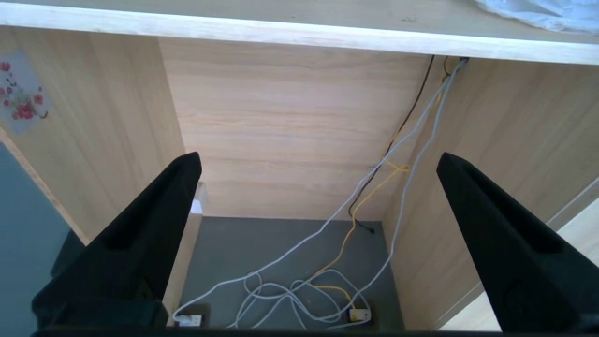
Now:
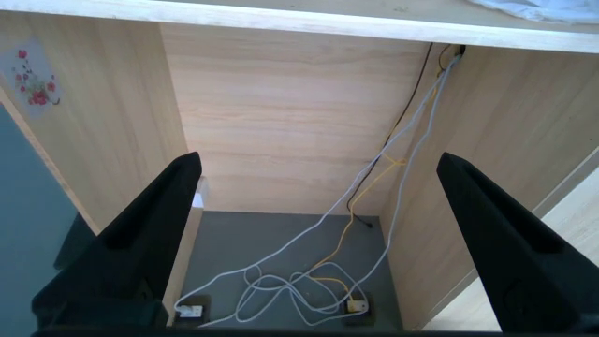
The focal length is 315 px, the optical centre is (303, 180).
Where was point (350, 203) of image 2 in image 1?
[352, 209]
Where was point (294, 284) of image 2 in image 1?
[295, 292]
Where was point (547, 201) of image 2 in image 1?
[561, 215]
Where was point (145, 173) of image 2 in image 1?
[141, 183]
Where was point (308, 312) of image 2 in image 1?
[309, 321]
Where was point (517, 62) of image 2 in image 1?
[526, 68]
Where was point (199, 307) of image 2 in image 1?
[199, 316]
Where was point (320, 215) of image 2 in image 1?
[322, 221]
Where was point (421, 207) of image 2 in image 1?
[425, 214]
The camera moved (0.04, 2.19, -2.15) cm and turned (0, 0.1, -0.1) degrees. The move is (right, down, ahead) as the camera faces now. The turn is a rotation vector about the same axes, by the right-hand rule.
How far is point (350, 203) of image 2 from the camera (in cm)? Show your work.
In image 1: (352, 209)
Lens distortion: small
Without the rotation = (352, 209) rotated by (0, -0.1, 0.1) degrees = (351, 209)
Shift in y = 209 - 203 = 6 px, too small to triangulate
Depth: about 125.0 cm
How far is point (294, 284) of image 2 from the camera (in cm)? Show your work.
In image 1: (295, 292)
Lens distortion: small
Without the rotation = (295, 292) rotated by (0, -0.1, 0.1) degrees = (294, 292)
Shift in y = 292 - 284 = 8 px, too small to triangulate
Depth: about 112.3 cm
